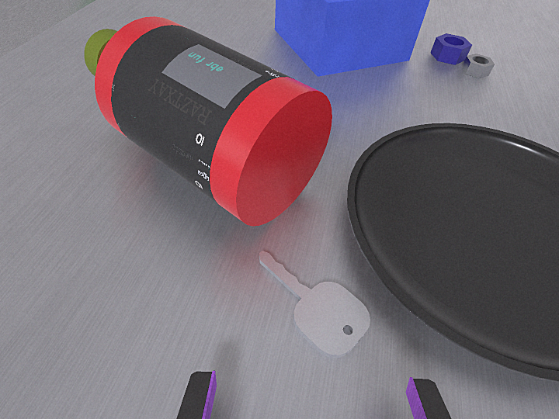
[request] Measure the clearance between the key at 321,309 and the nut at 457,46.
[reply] around 243 millimeters
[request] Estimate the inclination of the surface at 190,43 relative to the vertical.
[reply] around 88°
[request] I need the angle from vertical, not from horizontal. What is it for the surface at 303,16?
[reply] around 0°
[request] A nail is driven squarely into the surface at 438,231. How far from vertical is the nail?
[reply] around 0°
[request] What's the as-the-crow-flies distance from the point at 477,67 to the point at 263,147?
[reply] around 237 millimeters
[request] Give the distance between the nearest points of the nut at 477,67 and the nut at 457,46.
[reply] around 5 millimeters
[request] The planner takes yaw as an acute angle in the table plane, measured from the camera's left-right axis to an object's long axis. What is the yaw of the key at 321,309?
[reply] around 45°
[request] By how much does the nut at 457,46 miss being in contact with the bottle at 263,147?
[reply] around 185 millimeters
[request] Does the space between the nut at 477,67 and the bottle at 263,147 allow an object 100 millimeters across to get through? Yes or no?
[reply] yes
